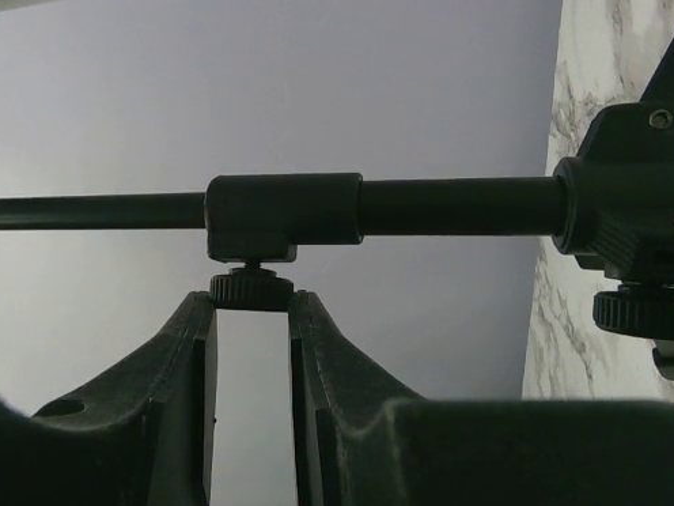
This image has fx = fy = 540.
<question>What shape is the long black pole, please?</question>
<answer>It is a long, straight, thin cylinder.</answer>
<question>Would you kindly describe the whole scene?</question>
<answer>A black gripper has its two fingers at a ridged knob beneath a collar on a black pole. The pole runs across the view to a black bracket with another knob on the right. Behind them are a plain grey surface and a pale, marble-patterned surface.</answer>
<question>Give the depth of the knob at x=253, y=289 relative to the camera. A rough figure will do.</question>
<answer>13 cm</answer>
<question>Need the knob at x=253, y=289's length. A rough figure will do.</question>
<answer>2 cm</answer>
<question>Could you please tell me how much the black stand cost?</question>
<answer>Sorry, the photo can't show its price.</answer>
